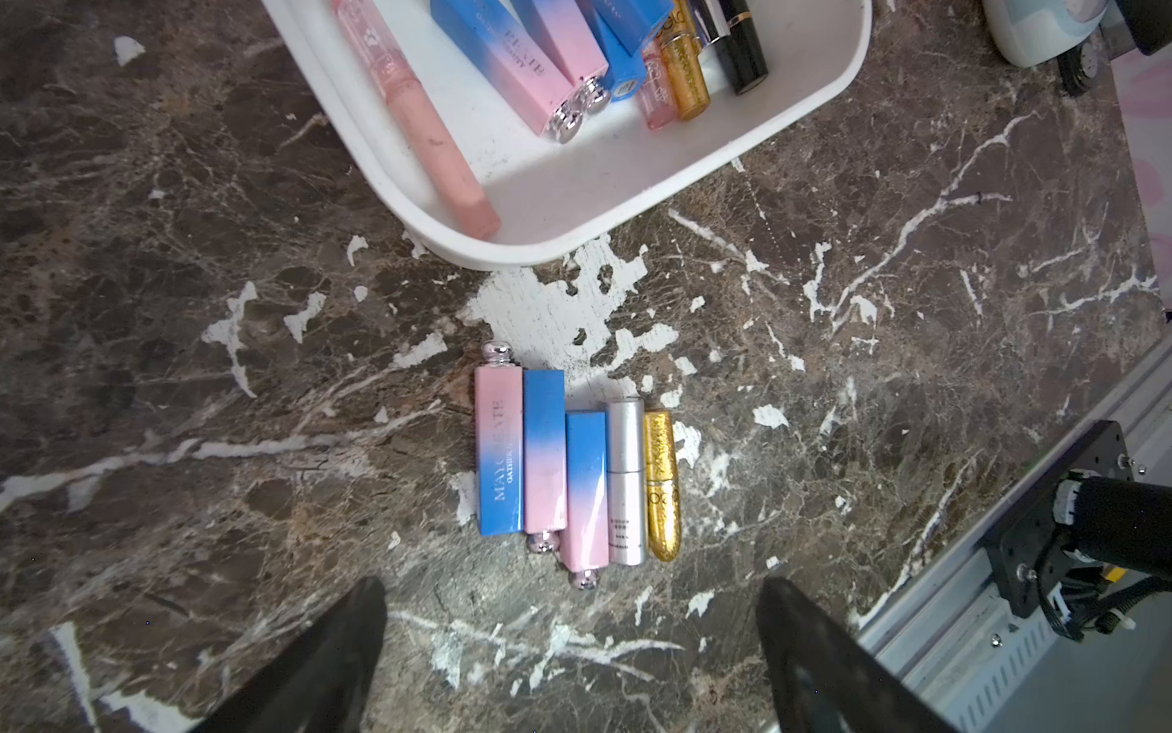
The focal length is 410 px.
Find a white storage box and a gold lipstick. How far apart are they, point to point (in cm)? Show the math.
White storage box: pixel (563, 192), depth ≈ 20.9 cm
Gold lipstick: pixel (665, 520), depth ≈ 20.9 cm
Offset across the image ≈ 16.5 cm
Depth offset = 20.9 - 20.9 = 0.0 cm
Straight-line distance = √(offset across the image² + depth offset²) = √(16.5² + 0.0²) = 16.5 cm
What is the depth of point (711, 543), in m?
0.24
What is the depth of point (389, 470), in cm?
18.4
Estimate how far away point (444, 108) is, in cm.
19.2
